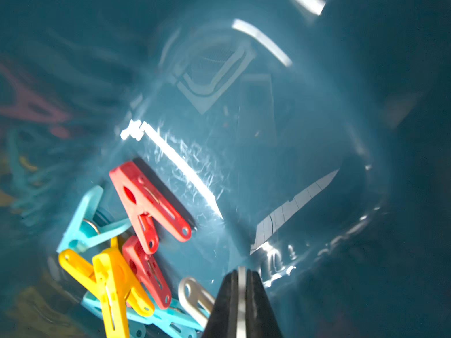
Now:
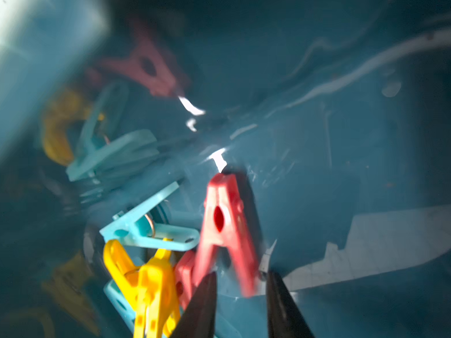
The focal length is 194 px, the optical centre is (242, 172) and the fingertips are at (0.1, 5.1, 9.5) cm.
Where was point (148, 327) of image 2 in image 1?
[111, 299]
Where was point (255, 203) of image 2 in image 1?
[158, 176]
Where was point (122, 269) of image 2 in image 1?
[85, 272]
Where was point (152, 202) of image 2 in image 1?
[83, 206]
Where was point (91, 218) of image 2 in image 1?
[47, 246]
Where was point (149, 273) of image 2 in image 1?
[101, 260]
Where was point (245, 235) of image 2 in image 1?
[157, 198]
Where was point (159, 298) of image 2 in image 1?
[112, 273]
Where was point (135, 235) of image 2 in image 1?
[83, 239]
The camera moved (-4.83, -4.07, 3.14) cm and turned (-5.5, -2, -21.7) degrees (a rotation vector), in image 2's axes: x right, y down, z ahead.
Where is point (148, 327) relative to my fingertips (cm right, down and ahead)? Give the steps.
Same point in image 1: (111, 299)
Lens distortion: small
With the camera's turn undone = (111, 299) rotated by (5.5, 2, 21.7) degrees = (94, 221)
Shift in y = 221 - 327 = -106 px
Pixels from centre = 221 - 172 = 49 px
Depth = (focal length × move down - pixels from centre × move ahead) / shift = (194 × (-4.07) - 49 × 3.14) / (-106) = (-789.58 - 153.86) / (-106) = -943.44 / (-106) = 8.9 cm
Right of the camera ≈ -4.3 cm
Down from the camera ≈ 6.7 cm
From the fingertips = (right, down, depth) - fingertips = (-4.3, 6.7, 8.9) - (0.1, 5.1, 9.5) = (-4.4, 1.6, -0.6) cm
Between the fingers? maybe
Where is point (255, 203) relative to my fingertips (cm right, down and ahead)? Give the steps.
Same point in image 1: (158, 176)
Lens distortion: small
With the camera's turn undone = (158, 176) rotated by (5.5, 2, 21.7) degrees = (173, 128)
Shift in x = 173 - 255 = -82 px
Pixels from centre = 173 - 242 = -69 px
Depth = (focal length × move right - pixels from centre × move ahead) / shift = (194 × (-4.83) - (-69) × 3.14) / (-82) = (-937.02 - (-216.66)) / (-82) = -720.36 / (-82) = 8.8 cm
Right of the camera = (x - centre x) × depth / focal length = (255 - 242) × 8.8 / 194 = 0.6 cm
Down from the camera = (y - centre y) × depth / focal length = (203 - 172) × 8.8 / 194 = 1.4 cm
From the fingertips = (right, down, depth) - fingertips = (0.6, 1.4, 8.8) - (0.1, 5.1, 9.5) = (0.5, -3.7, -0.7) cm
Between the fingers? no
